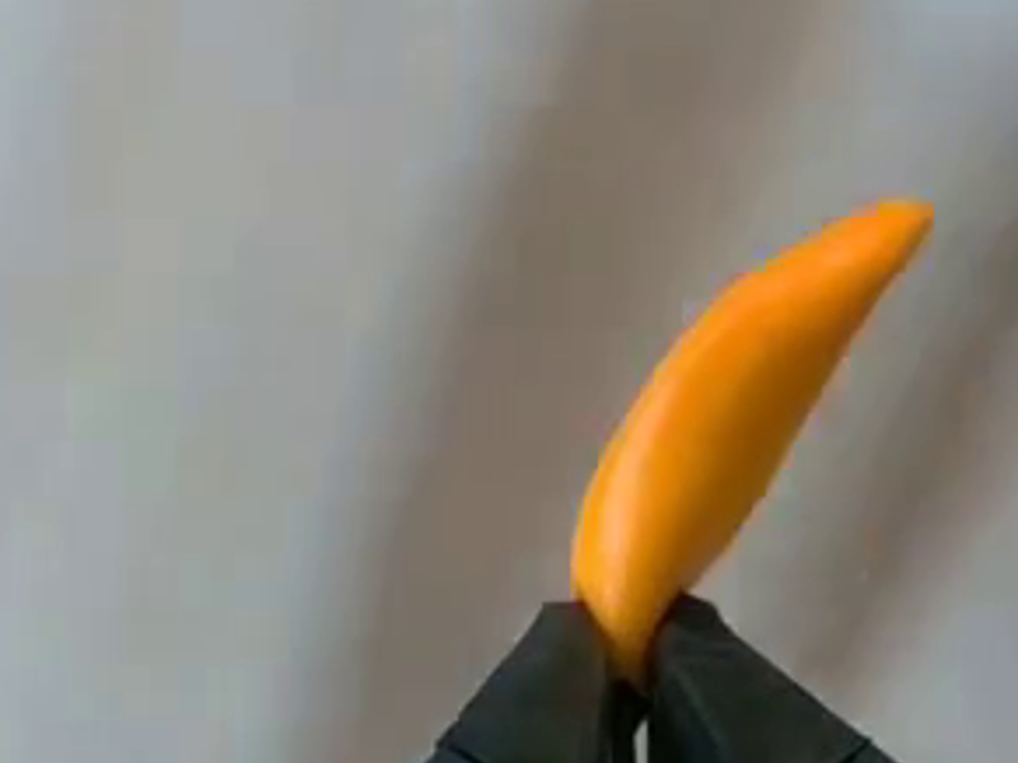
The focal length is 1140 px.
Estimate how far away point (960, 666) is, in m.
0.164
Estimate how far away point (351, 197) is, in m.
0.176
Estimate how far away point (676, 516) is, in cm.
10.1
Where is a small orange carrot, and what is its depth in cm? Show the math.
Position in the image: (711, 421)
Edge pixels: (659, 368), (787, 448)
Span in the image = sqrt((787 - 659)^2 + (448 - 368)^2) = 151 px
Real span ≈ 1.4 cm
Depth = focal length * real span / span in the image = 1140 * 1.4 / 151 = 10.6 cm
